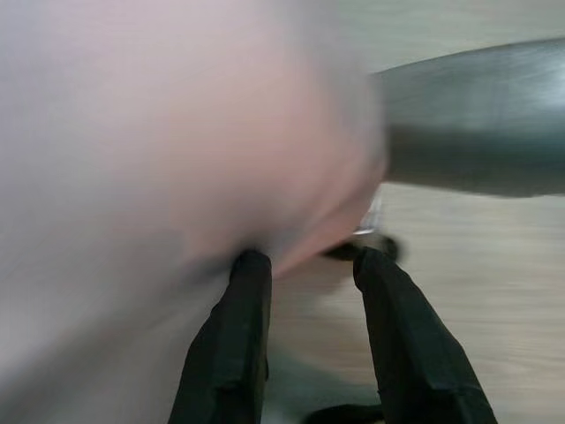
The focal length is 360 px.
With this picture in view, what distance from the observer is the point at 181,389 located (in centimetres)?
6.1

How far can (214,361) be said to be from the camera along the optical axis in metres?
0.064

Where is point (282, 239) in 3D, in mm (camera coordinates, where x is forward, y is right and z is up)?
(112, -1, -8)

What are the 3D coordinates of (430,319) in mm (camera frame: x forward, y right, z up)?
(72, 29, -21)

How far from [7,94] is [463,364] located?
0.341ft

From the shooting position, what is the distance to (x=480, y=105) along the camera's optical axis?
185mm

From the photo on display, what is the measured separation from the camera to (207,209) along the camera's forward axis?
0.274 ft

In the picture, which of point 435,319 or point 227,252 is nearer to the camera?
point 435,319

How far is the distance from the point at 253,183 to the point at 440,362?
0.182 feet

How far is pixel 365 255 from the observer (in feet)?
0.333

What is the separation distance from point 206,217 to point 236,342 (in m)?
0.030

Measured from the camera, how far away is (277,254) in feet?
0.383

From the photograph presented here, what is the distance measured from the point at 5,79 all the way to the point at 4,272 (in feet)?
0.131

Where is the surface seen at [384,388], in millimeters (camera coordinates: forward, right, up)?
(76, 21, -37)

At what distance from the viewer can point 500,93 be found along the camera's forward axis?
0.589ft

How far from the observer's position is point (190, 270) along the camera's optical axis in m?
0.089

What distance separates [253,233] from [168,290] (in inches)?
1.06

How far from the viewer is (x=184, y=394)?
0.060 m

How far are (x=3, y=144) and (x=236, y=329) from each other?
61 mm
